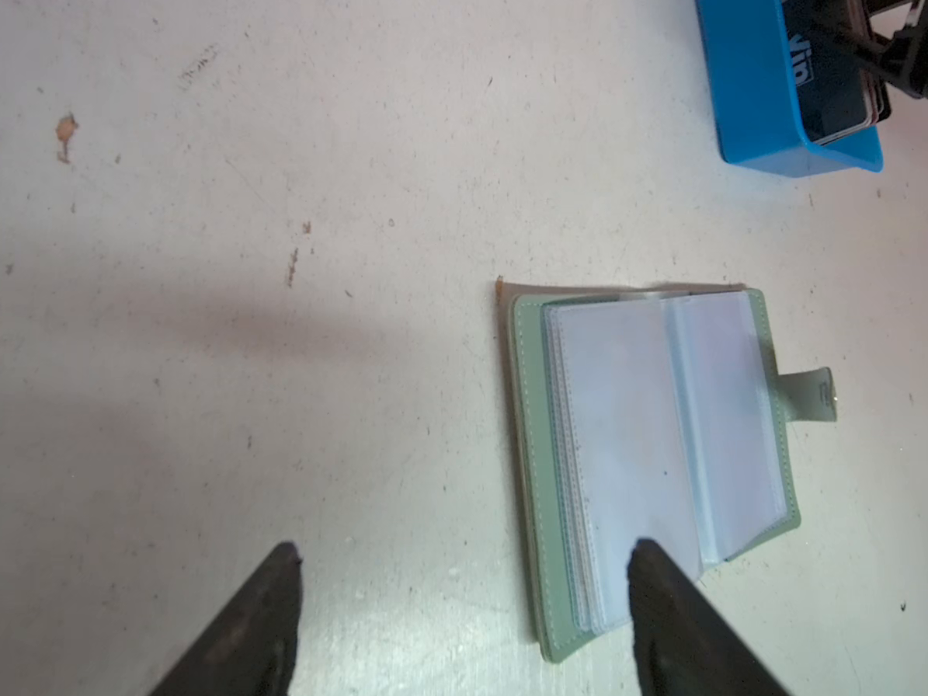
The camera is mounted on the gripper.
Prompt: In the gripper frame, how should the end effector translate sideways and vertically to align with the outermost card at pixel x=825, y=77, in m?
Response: Right: 0.178 meters, then up: 0.056 meters

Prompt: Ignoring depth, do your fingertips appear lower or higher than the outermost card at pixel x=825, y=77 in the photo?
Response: Lower

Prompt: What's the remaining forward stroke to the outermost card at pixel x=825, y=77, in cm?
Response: About 20.5 centimeters

